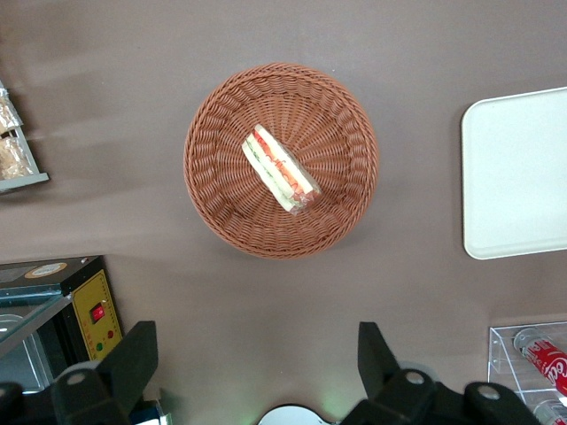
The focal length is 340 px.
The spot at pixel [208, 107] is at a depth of 492 millimetres.
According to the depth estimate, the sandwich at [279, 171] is 473 millimetres from the camera.
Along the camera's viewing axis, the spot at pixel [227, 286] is 636 millimetres out.
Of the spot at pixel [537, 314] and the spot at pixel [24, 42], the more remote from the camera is the spot at pixel [537, 314].
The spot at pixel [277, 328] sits 656 millimetres from the camera.
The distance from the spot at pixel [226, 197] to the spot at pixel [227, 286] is 172 millimetres.
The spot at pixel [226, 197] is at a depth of 575 millimetres.
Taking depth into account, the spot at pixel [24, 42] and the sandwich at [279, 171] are 454 millimetres apart.
